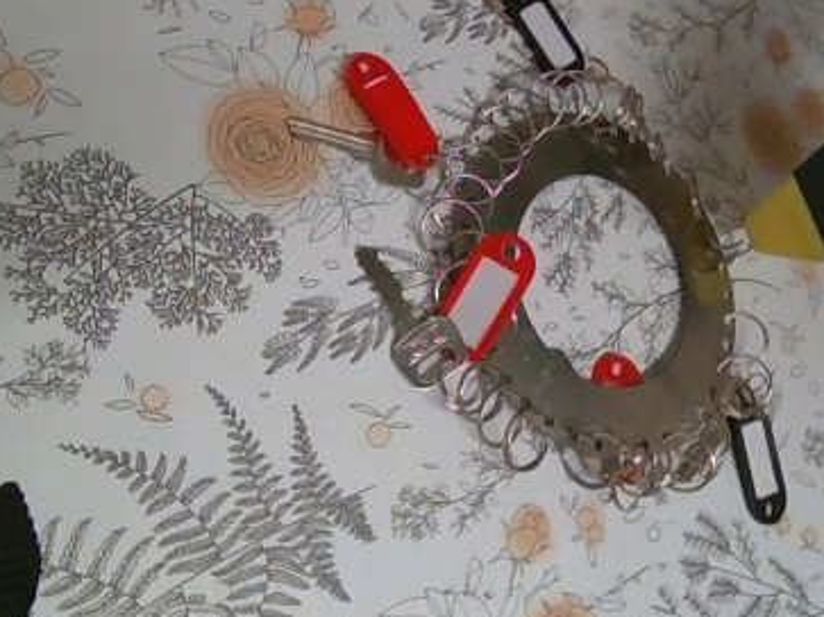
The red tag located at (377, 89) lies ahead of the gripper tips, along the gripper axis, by 23.3 centimetres.
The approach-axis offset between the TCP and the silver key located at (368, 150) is 22.5 centimetres.
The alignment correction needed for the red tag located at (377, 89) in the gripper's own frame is 2.3 centimetres left and 3.2 centimetres down.
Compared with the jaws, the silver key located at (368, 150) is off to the left.
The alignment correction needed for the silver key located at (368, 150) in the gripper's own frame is 2.6 centimetres left and 5.2 centimetres down.
